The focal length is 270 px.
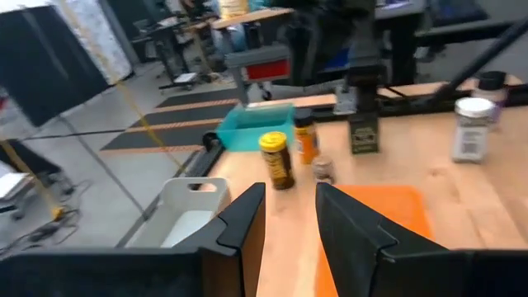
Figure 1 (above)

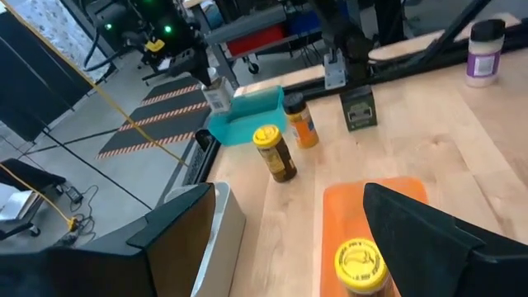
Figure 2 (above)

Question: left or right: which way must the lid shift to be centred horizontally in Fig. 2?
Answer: Left

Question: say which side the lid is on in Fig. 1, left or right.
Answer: Right

